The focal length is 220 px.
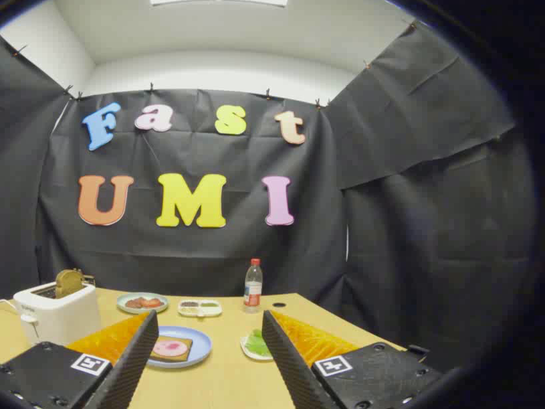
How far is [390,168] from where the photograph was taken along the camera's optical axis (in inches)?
36.95

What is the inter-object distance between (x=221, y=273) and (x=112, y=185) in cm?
79.6

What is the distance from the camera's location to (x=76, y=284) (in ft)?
0.954

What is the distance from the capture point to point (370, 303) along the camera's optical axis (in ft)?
3.125

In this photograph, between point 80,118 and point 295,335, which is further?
point 80,118

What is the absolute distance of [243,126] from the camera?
1241 mm

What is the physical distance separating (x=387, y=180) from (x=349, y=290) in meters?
0.731

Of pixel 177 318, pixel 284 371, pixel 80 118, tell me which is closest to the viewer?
pixel 284 371

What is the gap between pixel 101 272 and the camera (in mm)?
761

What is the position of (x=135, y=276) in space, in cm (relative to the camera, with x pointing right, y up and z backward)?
(-65.4, -40.9, -83.9)

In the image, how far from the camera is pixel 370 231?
106.6cm

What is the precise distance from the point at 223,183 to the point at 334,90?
1.390m

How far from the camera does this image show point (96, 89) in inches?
37.56

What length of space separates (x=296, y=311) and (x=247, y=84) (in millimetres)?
1615

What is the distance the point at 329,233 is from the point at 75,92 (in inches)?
82.83

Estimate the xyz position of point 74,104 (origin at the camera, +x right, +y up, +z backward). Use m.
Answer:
(-1.259, 0.859, -0.821)

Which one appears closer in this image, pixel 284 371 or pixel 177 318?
pixel 284 371

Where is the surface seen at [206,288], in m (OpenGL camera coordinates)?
(-0.313, -0.485, -0.973)

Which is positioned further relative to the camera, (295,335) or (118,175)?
(118,175)

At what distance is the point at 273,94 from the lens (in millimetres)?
1380

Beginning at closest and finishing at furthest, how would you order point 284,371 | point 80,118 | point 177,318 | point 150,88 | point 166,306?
point 284,371 < point 177,318 < point 166,306 < point 80,118 < point 150,88

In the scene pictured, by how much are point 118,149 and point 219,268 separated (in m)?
0.959

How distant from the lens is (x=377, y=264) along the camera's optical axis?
38.79 inches
